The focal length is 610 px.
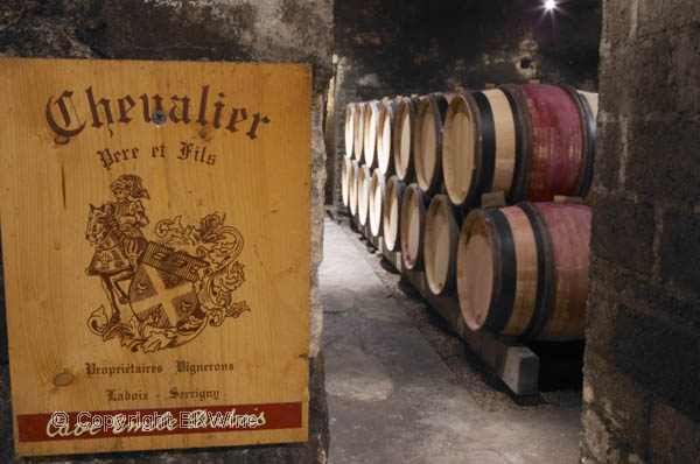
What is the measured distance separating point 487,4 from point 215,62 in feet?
31.1

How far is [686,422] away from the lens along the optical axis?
1.83 metres

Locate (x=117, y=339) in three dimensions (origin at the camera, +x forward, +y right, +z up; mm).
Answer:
(1138, -434, -201)

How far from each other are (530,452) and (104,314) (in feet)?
7.97

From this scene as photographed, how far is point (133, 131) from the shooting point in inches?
43.0

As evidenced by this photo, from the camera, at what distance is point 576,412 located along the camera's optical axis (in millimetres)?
3365

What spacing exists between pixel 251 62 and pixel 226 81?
2.7 inches

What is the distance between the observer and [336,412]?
3361 mm

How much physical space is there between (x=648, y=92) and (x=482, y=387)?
2.18 metres

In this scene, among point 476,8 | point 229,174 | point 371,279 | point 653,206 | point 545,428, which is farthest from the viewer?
point 476,8

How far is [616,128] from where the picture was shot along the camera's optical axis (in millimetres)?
2252

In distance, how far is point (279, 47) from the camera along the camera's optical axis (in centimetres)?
120

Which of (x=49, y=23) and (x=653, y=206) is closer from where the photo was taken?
(x=49, y=23)

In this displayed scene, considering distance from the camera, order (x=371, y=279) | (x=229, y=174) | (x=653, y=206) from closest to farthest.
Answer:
(x=229, y=174) < (x=653, y=206) < (x=371, y=279)

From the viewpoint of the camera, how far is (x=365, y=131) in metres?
7.18

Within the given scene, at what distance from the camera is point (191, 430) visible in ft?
3.84

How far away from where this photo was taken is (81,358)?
3.71ft

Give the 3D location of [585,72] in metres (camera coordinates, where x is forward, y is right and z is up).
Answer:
(10.12, 3.90, 2.64)

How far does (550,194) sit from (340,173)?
6133 mm

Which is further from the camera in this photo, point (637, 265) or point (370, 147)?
point (370, 147)

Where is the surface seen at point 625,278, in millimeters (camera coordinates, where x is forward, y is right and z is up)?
(2186, 989, -165)

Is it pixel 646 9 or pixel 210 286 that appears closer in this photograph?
pixel 210 286

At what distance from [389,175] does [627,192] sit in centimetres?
426
